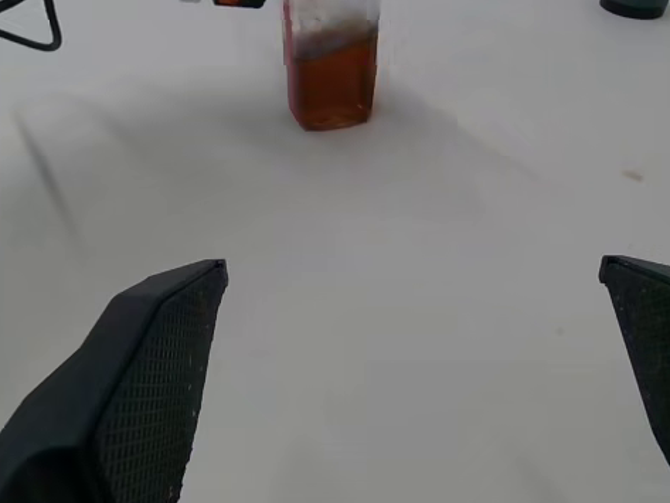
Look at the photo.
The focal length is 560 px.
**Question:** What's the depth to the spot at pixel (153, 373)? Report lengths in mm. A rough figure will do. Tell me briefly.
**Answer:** 72 millimetres.

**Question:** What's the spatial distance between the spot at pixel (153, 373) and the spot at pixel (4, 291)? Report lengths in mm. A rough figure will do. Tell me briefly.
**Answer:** About 246 millimetres.

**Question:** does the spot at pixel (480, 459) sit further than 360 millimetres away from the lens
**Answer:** No

